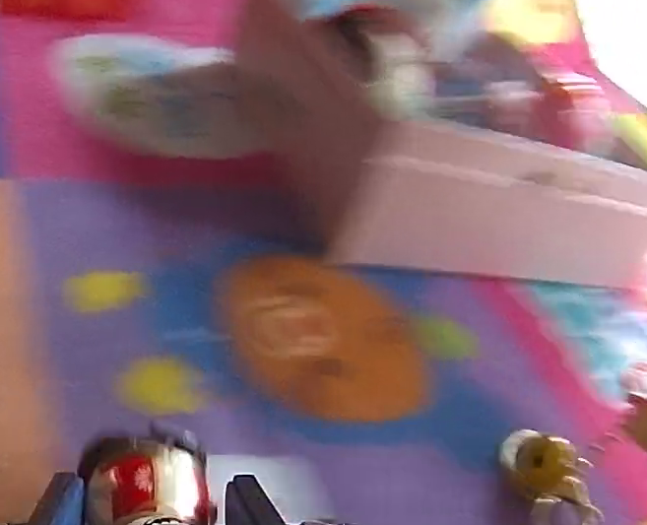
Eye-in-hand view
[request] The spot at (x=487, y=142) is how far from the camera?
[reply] 29.6 cm
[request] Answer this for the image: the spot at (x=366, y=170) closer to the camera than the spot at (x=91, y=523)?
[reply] no
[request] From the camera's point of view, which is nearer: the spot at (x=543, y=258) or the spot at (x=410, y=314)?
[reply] the spot at (x=410, y=314)
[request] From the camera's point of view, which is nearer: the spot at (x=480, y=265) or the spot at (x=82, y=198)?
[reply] the spot at (x=82, y=198)
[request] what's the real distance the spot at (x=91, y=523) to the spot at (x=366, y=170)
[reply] 19.1 cm
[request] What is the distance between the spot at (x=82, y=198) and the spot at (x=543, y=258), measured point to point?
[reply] 21.6 cm
